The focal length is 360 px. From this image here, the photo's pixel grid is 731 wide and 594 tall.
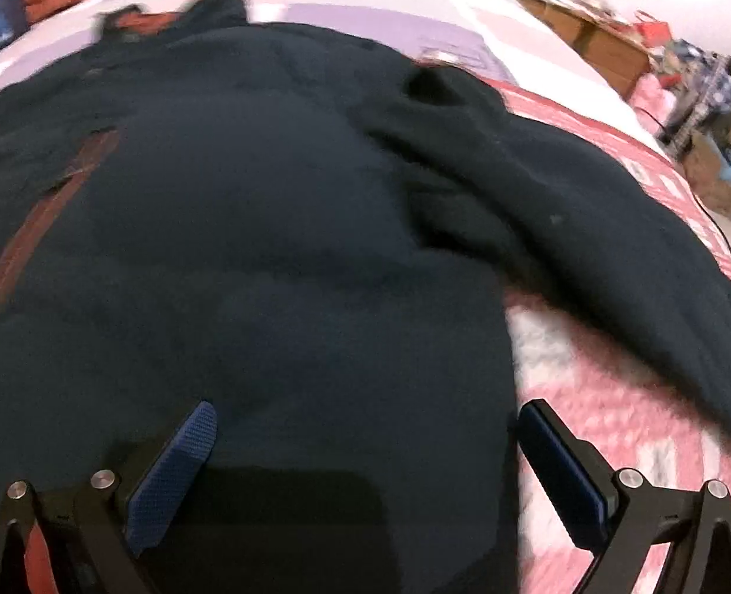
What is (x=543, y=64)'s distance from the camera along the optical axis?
49.5 centimetres

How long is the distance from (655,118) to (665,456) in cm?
209.1

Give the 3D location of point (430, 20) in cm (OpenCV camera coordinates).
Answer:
(11.1, -48.2, 48.9)

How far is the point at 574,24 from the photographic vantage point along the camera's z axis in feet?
3.524

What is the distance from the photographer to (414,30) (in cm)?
44.4

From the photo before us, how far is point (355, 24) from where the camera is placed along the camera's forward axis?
422mm

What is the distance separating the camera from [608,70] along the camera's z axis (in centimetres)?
125.6

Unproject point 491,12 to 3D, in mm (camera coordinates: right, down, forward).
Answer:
(305, -698, 641)

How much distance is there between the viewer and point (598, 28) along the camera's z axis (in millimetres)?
1061

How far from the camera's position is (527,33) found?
0.601 meters

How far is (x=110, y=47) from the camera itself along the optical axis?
0.247 meters

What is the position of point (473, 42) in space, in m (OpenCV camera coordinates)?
(0.173, -0.416, 0.466)

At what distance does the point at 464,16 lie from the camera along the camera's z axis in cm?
55.5
